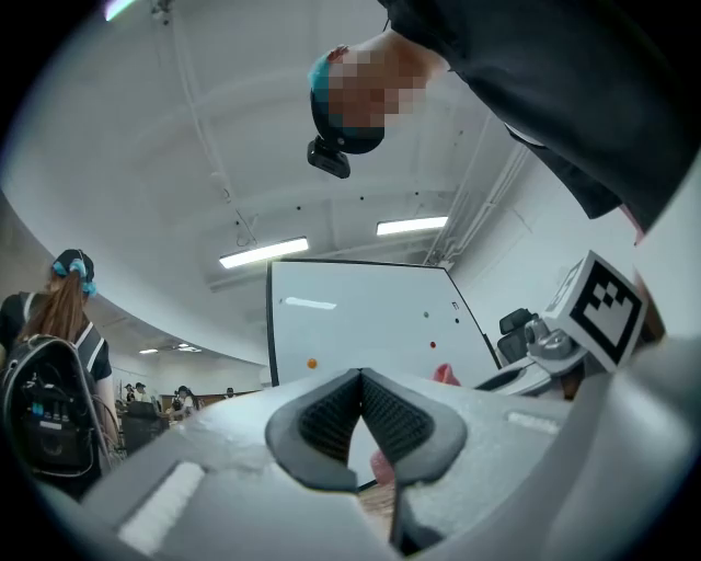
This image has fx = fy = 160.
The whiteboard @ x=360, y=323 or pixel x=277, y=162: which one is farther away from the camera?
pixel x=277, y=162
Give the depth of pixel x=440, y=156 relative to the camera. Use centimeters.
220.8
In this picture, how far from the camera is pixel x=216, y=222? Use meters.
2.078
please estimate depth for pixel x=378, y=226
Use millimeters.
2169
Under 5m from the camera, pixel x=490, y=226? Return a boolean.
true
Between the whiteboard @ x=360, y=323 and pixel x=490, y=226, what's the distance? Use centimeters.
365.9
